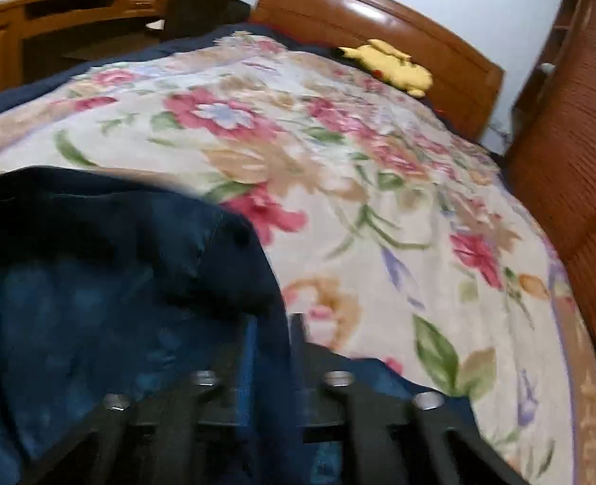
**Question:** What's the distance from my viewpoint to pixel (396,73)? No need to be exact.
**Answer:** Roughly 108 cm.

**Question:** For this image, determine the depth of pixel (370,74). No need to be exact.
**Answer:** Roughly 111 cm.

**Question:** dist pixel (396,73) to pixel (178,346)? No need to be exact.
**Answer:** Roughly 132 cm.

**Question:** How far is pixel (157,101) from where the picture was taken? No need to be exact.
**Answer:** Roughly 43 cm.

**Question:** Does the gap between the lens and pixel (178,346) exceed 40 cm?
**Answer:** Nope.

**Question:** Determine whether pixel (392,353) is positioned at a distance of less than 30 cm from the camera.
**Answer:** Yep.

